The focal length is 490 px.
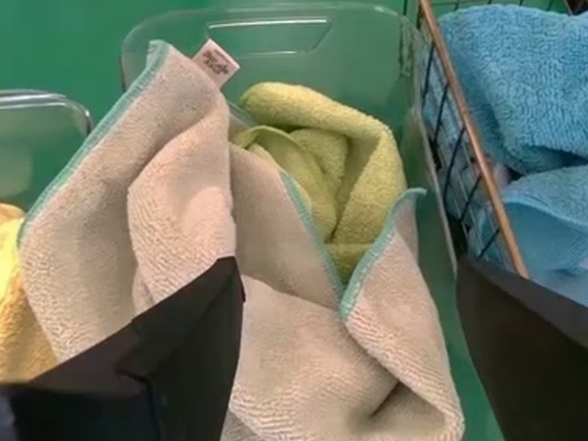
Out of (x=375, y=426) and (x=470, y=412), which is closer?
(x=375, y=426)

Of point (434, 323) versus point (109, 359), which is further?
point (434, 323)

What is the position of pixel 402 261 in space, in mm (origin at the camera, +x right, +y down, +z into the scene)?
(56, 21, 253)

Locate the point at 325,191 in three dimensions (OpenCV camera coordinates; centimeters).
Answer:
(2.0, -1.8, 30.8)

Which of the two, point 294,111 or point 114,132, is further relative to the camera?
point 294,111

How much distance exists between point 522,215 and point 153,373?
0.865 ft

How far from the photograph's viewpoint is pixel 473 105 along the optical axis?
0.292 meters

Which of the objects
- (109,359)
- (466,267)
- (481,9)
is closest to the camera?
(109,359)

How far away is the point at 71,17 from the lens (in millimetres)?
421

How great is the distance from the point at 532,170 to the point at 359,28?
0.454 feet

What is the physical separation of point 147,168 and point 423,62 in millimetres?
176

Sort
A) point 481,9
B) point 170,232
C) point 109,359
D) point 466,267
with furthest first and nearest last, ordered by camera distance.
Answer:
1. point 481,9
2. point 170,232
3. point 466,267
4. point 109,359

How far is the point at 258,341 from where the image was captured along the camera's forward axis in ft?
0.706

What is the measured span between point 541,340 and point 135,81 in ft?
0.745

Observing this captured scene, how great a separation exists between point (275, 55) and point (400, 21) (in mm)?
84

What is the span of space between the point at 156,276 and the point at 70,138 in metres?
0.134

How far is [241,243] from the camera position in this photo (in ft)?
0.858

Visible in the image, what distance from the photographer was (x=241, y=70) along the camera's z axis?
327 mm

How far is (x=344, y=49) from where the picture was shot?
0.325 metres

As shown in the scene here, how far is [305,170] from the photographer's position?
0.305m

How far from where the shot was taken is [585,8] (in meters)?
0.434

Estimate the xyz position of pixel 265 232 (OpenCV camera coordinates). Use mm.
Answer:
(-15, 6, 262)

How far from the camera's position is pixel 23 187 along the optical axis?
1.087 feet
